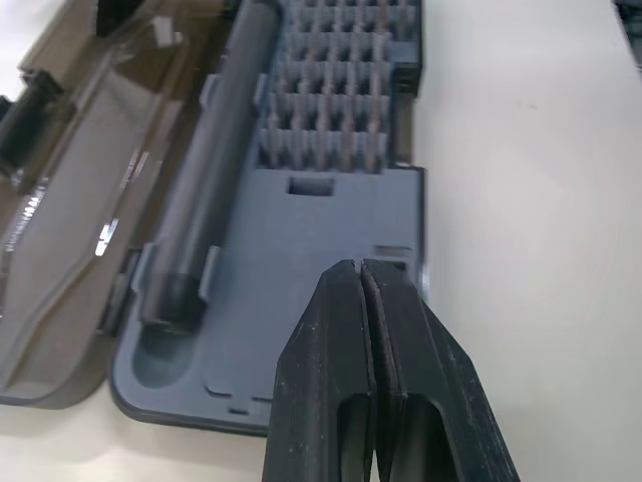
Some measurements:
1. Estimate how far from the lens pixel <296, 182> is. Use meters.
0.129 m.
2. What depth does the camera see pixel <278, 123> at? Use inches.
5.4 in, roughly.
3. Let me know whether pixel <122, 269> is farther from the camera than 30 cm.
No.
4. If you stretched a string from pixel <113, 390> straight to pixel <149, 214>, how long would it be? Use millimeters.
They're about 58 mm apart.
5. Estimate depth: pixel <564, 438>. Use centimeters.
9.4 cm or so.
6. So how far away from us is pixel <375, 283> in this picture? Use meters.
0.076 m or so.
